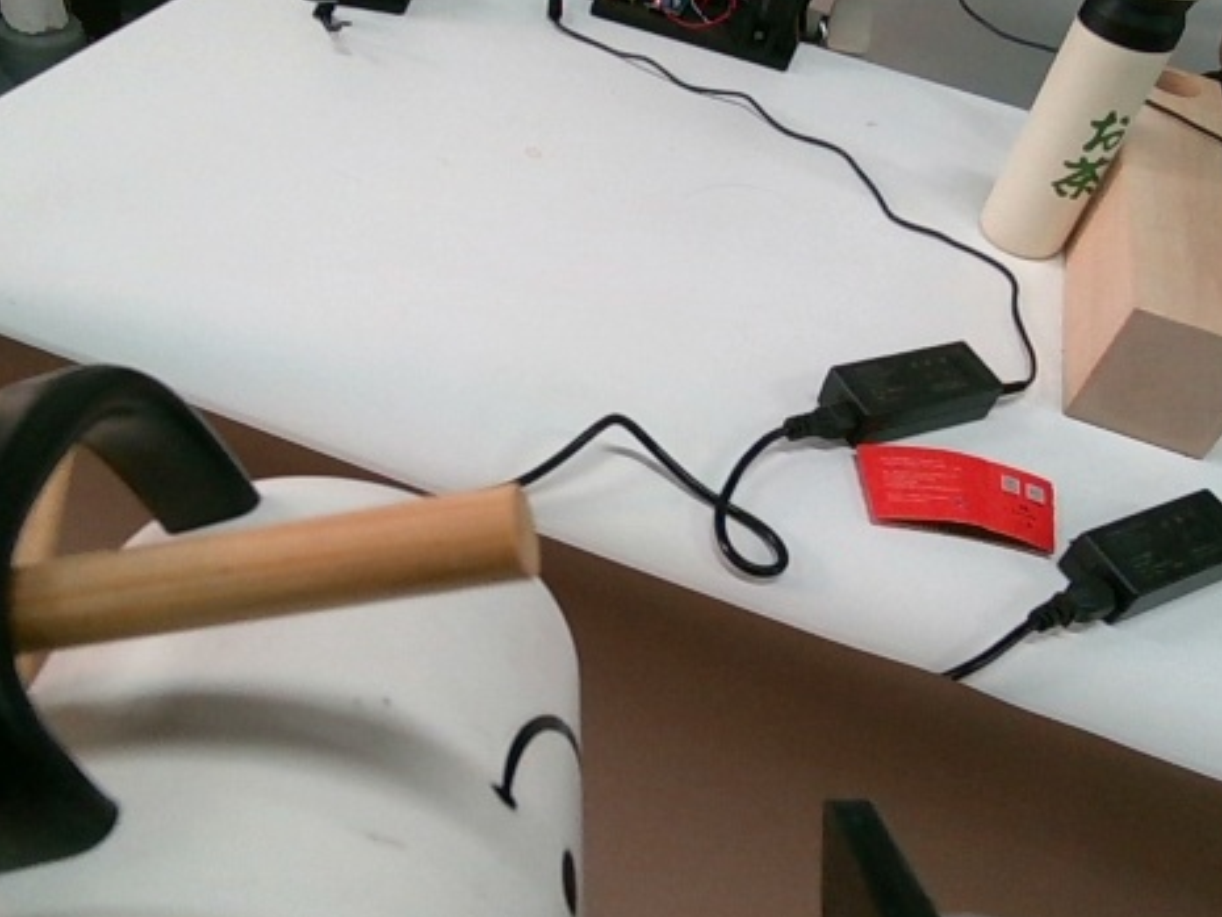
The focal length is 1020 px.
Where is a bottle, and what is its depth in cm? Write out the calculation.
Location: (1086, 109)
Endpoints: (1045, 84), (1129, 127)
Size in the image = sqrt((1129 - 1045)^2 + (127 - 84)^2) = 94 px
Actual size ≈ 6.5 cm
Distance from the camera = focal length * actual size / size in the image = 1020 * 6.5 / 94 = 70.5 cm
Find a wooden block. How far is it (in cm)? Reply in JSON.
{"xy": [1165, 300], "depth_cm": 60.6}
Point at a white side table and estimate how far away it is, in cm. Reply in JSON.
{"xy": [398, 248], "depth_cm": 67.3}
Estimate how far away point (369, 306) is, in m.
0.630
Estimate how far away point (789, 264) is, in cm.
72.9
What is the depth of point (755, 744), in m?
0.456
